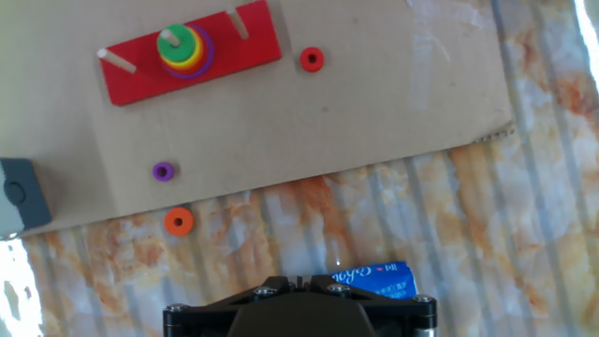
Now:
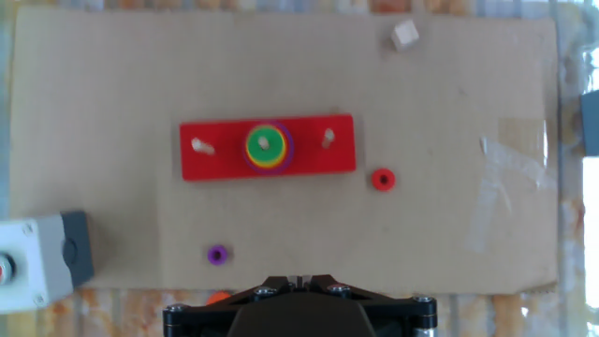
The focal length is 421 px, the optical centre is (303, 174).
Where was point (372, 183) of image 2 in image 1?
[301, 66]
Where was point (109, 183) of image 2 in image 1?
[44, 126]
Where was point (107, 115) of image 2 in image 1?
[28, 60]
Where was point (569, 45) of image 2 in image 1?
out of view
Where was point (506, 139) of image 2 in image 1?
out of view
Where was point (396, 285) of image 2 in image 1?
[348, 162]
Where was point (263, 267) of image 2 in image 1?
[212, 174]
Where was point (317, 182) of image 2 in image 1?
[247, 77]
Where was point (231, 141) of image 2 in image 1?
[149, 54]
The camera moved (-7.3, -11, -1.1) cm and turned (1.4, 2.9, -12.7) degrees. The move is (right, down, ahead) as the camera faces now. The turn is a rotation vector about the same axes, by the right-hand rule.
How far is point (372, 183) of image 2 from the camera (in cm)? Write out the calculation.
Match in image 1: (301, 66)
Lens distortion: small
Without the rotation = (301, 66) rotated by (-1.4, -2.9, 12.7) degrees = (302, 77)
Shift in y = 77 - 183 = -106 px
Pixels from centre = 77 - 174 = -97 px
Depth = (focal length * move down - pixels from centre * move ahead) / shift = (421 * (-11) - (-97) * (-1.1)) / (-106) = (-4631 - 106.7) / (-106) = -4737.7 / (-106) = 44.7 cm
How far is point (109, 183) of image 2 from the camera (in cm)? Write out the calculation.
Match in image 1: (44, 126)
Lens distortion: small
Without the rotation = (44, 126) rotated by (-1.4, -2.9, 12.7) degrees = (31, 75)
Shift in y = 75 - 183 = -108 px
Pixels from centre = 75 - 174 = -99 px
Depth = (focal length * move down - pixels from centre * move ahead) / shift = (421 * (-11) - (-99) * (-1.1)) / (-108) = (-4631 - 108.9) / (-108) = -4739.9 / (-108) = 43.9 cm
